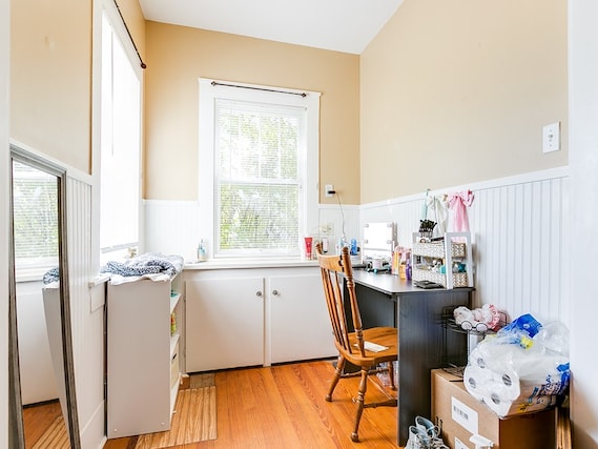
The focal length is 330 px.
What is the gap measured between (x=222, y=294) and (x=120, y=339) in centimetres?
83

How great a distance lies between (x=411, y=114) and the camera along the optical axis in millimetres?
2291

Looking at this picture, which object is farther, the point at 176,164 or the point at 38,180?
the point at 176,164

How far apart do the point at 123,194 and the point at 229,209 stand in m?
0.82

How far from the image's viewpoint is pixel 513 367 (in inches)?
45.7

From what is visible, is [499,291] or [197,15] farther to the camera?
[197,15]

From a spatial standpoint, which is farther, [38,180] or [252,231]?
[252,231]

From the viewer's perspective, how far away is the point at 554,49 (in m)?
1.32

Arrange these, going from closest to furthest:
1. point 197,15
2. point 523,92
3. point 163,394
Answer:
point 523,92 < point 163,394 < point 197,15

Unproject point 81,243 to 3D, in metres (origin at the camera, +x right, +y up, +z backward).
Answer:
(-0.95, -0.08, -1.43)

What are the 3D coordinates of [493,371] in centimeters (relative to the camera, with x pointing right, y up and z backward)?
(72, -55, -121)

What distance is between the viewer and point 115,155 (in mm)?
2088

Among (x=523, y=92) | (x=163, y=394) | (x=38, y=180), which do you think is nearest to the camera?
(x=38, y=180)

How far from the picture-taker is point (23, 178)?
3.22ft

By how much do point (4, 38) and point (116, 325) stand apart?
4.88 ft

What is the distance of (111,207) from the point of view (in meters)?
2.03

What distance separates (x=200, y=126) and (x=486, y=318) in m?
2.40

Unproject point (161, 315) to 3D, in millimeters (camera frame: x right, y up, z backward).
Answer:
(-744, -494, -1771)

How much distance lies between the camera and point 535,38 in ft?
4.59

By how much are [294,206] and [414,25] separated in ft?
5.35

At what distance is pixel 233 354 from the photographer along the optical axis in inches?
98.6

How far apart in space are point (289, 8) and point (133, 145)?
5.05ft

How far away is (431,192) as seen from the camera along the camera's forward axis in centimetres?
205
